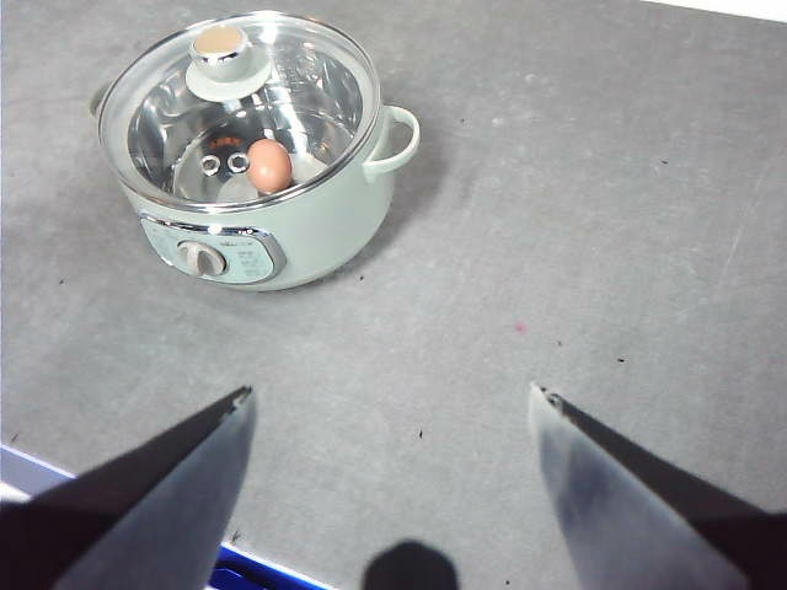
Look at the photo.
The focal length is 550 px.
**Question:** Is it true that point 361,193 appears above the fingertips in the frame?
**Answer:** yes

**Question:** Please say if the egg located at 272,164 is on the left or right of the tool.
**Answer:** left

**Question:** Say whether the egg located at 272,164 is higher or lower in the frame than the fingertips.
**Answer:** higher

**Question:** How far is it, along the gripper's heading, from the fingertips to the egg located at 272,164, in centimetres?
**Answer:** approx. 40.0 centimetres

